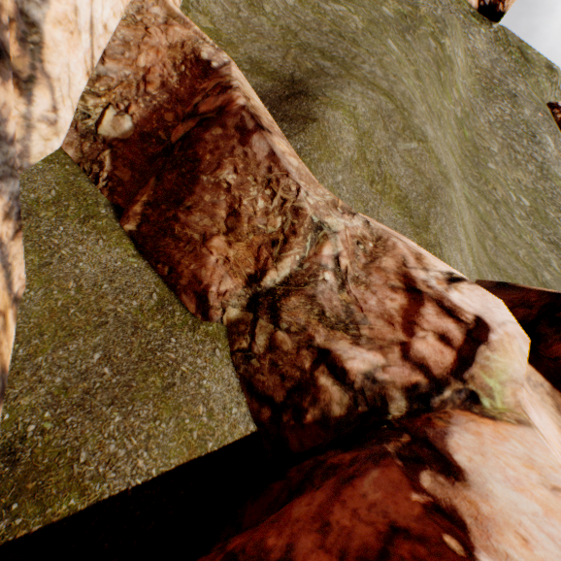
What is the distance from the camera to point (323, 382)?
15.6 ft

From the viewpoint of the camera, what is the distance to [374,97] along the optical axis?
11.0 meters

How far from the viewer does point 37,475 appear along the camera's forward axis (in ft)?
11.9

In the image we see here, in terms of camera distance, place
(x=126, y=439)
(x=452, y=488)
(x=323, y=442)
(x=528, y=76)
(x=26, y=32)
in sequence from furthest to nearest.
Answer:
(x=528, y=76), (x=26, y=32), (x=323, y=442), (x=126, y=439), (x=452, y=488)

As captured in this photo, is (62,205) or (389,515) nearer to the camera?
(389,515)

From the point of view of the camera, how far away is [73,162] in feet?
21.3

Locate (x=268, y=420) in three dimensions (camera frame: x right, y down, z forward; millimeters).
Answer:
(-179, 2086, 4685)

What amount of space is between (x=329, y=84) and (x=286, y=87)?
1.69 meters

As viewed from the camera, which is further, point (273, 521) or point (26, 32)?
point (26, 32)

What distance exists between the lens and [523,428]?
14.3ft

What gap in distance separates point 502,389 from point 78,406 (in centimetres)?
624

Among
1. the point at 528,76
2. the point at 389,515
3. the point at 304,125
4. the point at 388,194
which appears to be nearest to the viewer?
the point at 389,515

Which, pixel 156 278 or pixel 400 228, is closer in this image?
pixel 156 278

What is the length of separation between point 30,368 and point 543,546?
6.07m

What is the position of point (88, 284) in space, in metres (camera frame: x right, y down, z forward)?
(-3.23, 0.07, 5.25)

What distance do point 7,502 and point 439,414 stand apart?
535 centimetres

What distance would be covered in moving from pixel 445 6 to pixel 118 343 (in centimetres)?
6654

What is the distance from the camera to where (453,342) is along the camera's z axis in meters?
5.13

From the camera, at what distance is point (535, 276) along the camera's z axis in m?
15.7

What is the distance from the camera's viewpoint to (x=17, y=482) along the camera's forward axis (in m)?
3.56

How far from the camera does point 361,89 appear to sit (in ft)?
36.3

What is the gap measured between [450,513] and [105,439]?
3940 millimetres

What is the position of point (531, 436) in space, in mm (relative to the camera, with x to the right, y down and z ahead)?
(3375, 2091, 4219)
